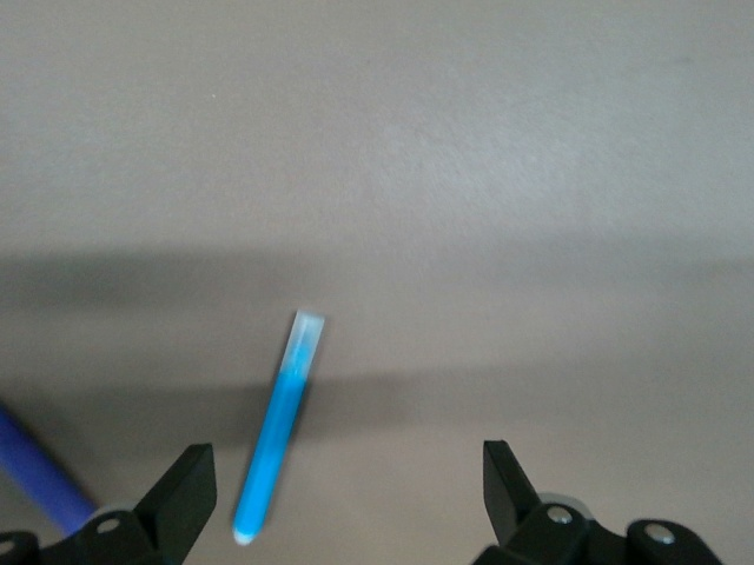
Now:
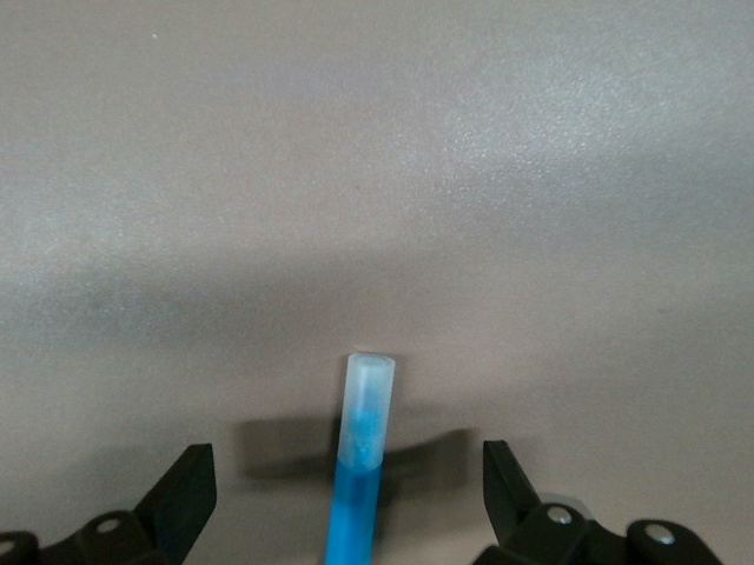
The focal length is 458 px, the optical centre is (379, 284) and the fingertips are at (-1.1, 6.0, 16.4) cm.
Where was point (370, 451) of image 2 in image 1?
[300, 373]
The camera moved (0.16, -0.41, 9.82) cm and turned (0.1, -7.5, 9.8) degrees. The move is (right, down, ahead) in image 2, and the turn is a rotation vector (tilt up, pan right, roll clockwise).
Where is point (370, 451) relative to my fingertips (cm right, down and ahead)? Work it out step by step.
Match in image 1: (300, 373)
Lens distortion: small
With the camera's turn undone = (300, 373) rotated by (-0.1, 7.5, -9.8) degrees = (377, 380)
Parallax in y = 380 - 451 = -71 px
Pixels from centre = 380 - 284 = 96 px
Depth = (focal length * move down - pixels from centre * move ahead) / parallax = (458 * (-0.41) - 96 * 9.82) / (-71) = (-187.78 - 942.72) / (-71) = -1130.5 / (-71) = 15.9 cm
Right of the camera = (x - centre x) * depth / focal length = (370 - 379) * 15.9 / 458 = -0.3 cm
Down from the camera = (y - centre y) * depth / focal length = (451 - 284) * 15.9 / 458 = 5.8 cm
Offset = (right, down, depth) - fingertips = (-0.3, 5.8, 15.9) - (-1.1, 6.0, 16.4) = (0.8, -0.2, -0.5) cm
Between the fingers? yes
